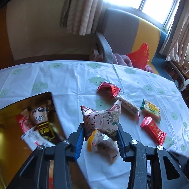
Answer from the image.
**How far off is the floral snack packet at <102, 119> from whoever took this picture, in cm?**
About 10.2 cm

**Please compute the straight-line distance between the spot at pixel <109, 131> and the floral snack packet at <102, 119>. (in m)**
About 0.017 m

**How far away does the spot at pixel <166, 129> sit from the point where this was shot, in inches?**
About 9.9 in

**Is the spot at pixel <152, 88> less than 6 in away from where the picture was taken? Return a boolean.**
False

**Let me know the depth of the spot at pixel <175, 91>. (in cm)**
About 44.1 cm

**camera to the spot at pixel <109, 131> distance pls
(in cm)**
About 9.9 cm

